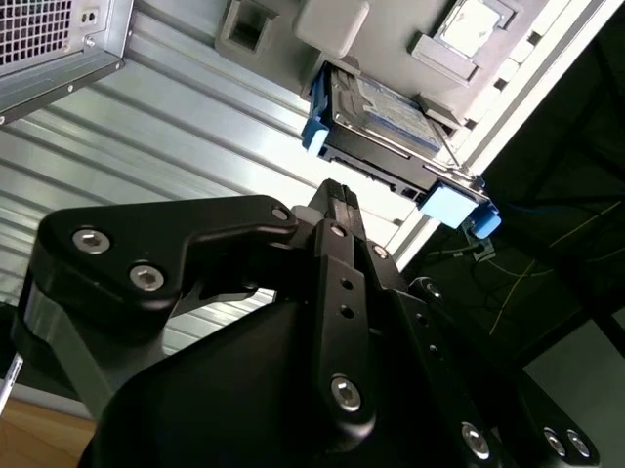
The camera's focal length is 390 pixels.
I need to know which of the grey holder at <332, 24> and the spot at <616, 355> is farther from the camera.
The spot at <616, 355>
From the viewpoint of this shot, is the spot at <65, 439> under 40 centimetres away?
No
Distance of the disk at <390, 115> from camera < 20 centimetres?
No
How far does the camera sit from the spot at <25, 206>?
About 41.3 centimetres
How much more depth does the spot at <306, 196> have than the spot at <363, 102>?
About 15.4 centimetres
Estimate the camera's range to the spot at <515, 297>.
About 152.5 centimetres
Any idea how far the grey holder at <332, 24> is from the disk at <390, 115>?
About 8.5 centimetres
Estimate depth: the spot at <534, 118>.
About 115.0 centimetres
